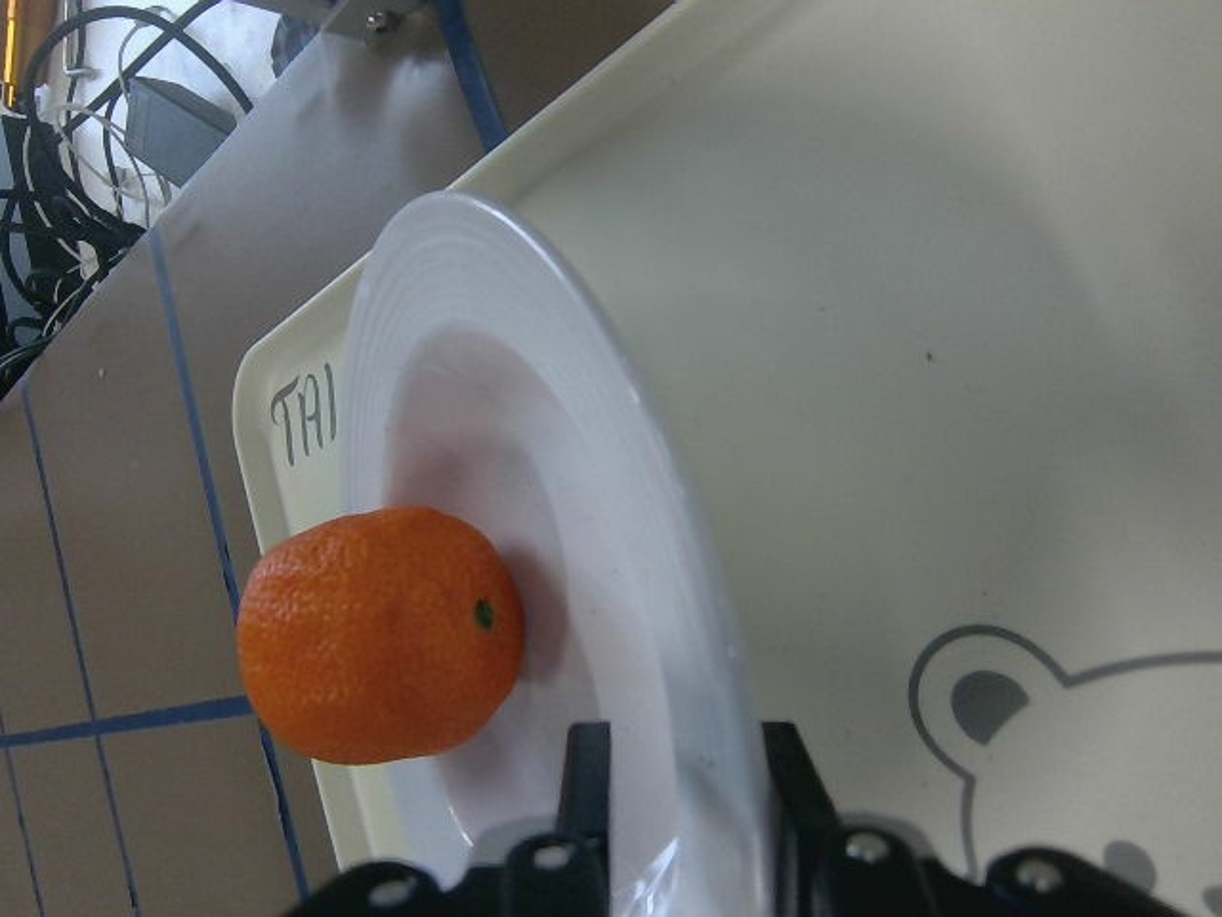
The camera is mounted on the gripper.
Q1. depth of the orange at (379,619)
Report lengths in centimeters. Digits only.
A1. 20.8

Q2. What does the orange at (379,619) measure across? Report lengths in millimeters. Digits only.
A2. 71

